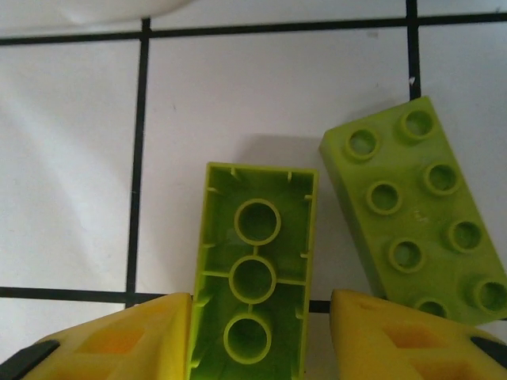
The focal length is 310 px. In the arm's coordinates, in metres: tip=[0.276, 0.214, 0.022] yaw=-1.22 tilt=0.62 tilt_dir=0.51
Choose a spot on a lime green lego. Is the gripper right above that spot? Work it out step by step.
Lime green lego: at (254, 260)
Spot straight below the gripper: (260, 308)
Offset right in the picture ≈ -0.001 m
Offset up in the picture ≈ 0.014 m
Picture right, in the arm's axes = (cos(yaw), sin(yaw)) = (cos(-1.22), sin(-1.22)) = (0.344, -0.939)
Picture up, in the arm's axes = (-sin(yaw), cos(yaw)) = (0.939, 0.344)
Move = offset right × picture right + offset up × picture up = -0.001 × (0.344, -0.939) + 0.014 × (0.939, 0.344) = (0.013, 0.006) m
New position = tip + move = (0.276, 0.214) + (0.013, 0.006) = (0.289, 0.220) m
Distance to move = √(0.013² + 0.006²) = 0.014 m
Lined up (within 0.02 m)? 0.014 < 0.02, so yes
